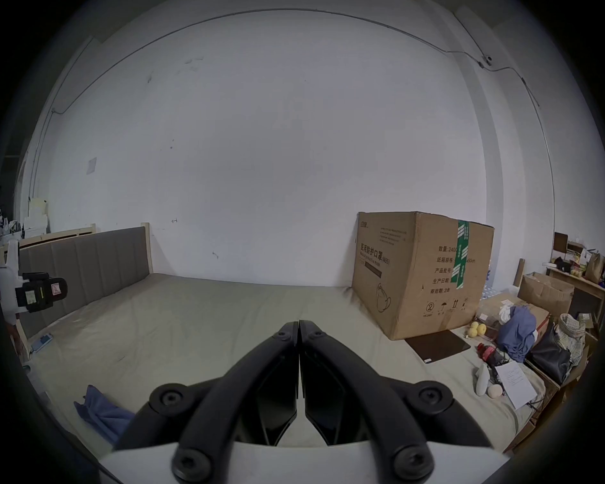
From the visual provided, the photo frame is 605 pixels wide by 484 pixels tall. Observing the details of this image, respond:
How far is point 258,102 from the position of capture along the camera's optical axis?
0.987m

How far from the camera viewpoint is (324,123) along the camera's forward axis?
1033 mm

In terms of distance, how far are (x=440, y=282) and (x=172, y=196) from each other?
1589 mm

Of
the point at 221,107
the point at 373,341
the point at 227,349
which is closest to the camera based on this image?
the point at 227,349

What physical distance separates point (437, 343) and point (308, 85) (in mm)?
1655

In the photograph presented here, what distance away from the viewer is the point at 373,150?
107.1 centimetres

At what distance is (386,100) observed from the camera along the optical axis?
100.8 cm

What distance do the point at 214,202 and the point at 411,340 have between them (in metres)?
1.298

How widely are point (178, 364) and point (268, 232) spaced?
87.1cm

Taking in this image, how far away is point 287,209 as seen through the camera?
1109 mm

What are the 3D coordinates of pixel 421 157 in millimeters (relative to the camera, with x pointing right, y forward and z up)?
(888, 1085, 631)

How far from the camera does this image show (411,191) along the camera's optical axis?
3.683 feet

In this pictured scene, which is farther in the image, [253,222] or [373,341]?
[253,222]

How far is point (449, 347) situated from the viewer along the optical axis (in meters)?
0.482

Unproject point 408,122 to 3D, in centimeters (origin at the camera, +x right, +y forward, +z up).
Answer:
(80.6, 103.9, 90.5)

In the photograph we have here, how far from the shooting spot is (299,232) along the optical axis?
113.3 centimetres

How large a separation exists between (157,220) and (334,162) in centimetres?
130.8

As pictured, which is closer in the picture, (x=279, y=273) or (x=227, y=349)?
(x=227, y=349)

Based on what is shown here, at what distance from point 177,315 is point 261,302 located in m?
0.418

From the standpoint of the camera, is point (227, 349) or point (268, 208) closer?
point (227, 349)

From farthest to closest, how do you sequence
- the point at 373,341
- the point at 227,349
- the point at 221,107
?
the point at 221,107
the point at 373,341
the point at 227,349

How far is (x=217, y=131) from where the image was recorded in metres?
1.003

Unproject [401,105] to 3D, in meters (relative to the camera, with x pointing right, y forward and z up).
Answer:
(0.763, 1.016, 1.053)
